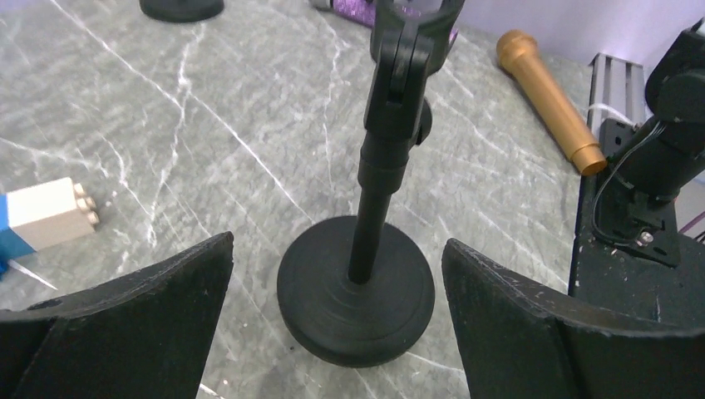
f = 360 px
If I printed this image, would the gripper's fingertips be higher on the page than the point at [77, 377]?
Yes.

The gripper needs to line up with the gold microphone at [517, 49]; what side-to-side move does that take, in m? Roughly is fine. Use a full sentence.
The lateral offset of the gold microphone at [517, 49] from the gripper fingertips is 0.22 m to the right.

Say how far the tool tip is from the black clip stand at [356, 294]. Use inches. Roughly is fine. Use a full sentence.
The black clip stand at [356, 294] sits 4 in from the gripper's fingertips.

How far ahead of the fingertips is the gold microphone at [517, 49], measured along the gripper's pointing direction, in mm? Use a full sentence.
In the pointing direction, the distance still to close between the jaws and the gold microphone at [517, 49] is 362 mm.

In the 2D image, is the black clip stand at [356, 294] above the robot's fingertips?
No.

